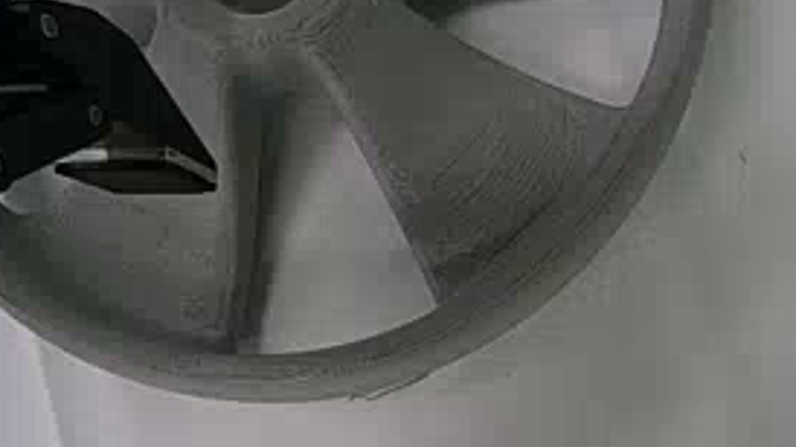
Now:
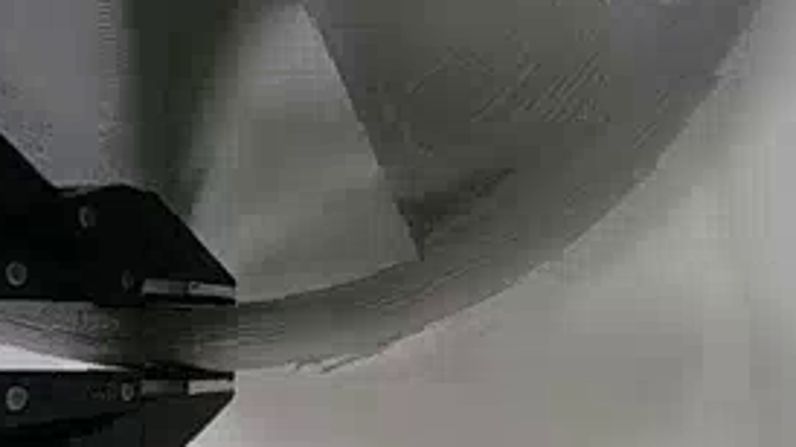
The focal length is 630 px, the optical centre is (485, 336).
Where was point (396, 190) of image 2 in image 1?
[417, 254]
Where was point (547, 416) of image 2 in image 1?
[560, 423]
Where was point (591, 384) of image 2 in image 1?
[591, 394]
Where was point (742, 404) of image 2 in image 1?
[717, 397]
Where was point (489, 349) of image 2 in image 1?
[507, 375]
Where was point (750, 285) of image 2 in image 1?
[711, 300]
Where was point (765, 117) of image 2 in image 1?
[703, 166]
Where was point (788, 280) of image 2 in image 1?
[741, 291]
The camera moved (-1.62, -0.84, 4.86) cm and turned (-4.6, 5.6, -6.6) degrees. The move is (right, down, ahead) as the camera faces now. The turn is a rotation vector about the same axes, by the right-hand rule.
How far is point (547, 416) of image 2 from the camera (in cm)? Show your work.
Same point in image 1: (560, 423)
Lens distortion: small
Without the rotation = (560, 423) rotated by (4.6, -5.6, 6.6) degrees = (490, 376)
Shift in x = 490 - 547 = -57 px
Pixels from centre = 490 - 485 = 5 px
Depth = (focal length * move right - pixels from centre * move ahead) / shift = (630 * (-1.62) - 5 * 4.86) / (-57) = (-1020.6 - 24.3) / (-57) = -1044.9 / (-57) = 18.3 cm
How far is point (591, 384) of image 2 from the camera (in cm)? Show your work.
Same point in image 1: (591, 394)
Lens distortion: small
Without the rotation = (591, 394) rotated by (4.6, -5.6, 6.6) degrees = (524, 351)
Shift in x = 524 - 591 = -67 px
Pixels from centre = 524 - 485 = 39 px
Depth = (focal length * move right - pixels from centre * move ahead) / shift = (630 * (-1.62) - 39 * 4.86) / (-67) = (-1020.6 - 189.54) / (-67) = -1210.14 / (-67) = 18.1 cm
